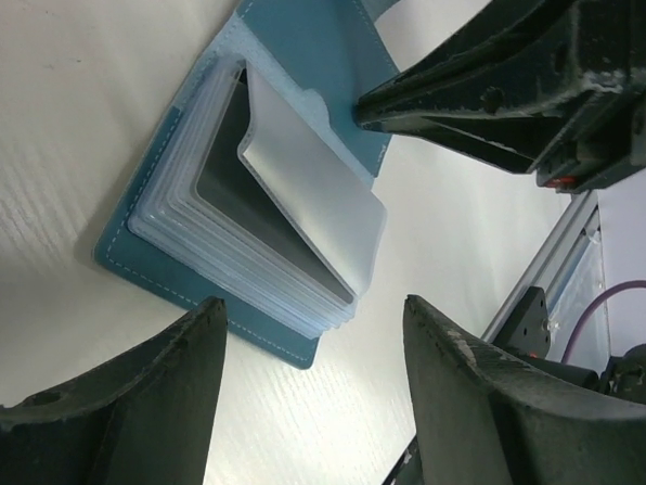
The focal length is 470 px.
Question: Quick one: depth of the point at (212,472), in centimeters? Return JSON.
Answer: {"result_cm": 18.0}

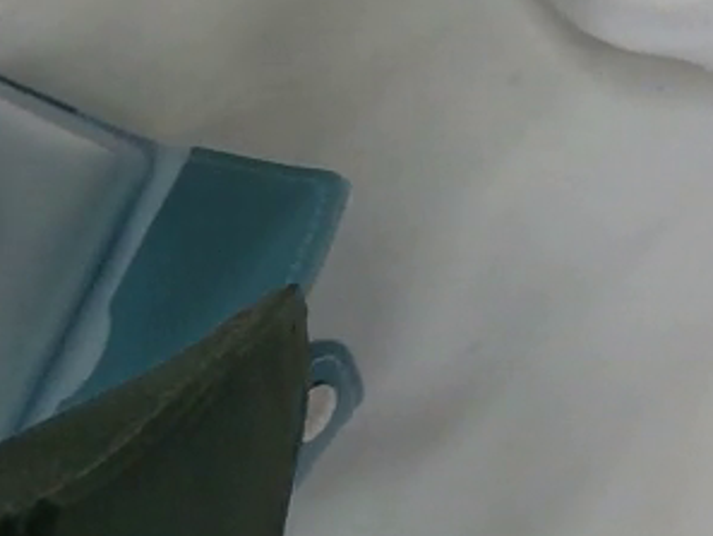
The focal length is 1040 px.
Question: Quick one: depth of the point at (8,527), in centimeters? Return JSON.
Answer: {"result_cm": 7.4}

